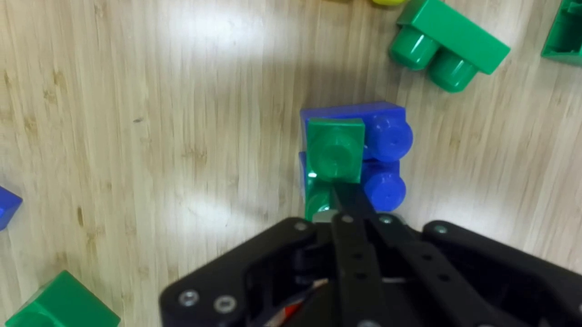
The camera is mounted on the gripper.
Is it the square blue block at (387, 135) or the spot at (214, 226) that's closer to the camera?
square blue block at (387, 135)

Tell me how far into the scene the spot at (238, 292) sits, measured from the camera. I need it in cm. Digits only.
8.8

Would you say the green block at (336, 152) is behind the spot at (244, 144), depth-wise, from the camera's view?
No.

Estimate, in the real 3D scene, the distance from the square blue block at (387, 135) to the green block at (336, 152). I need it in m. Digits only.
0.036

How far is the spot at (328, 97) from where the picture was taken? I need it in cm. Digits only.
24.0

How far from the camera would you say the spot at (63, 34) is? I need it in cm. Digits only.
21.9

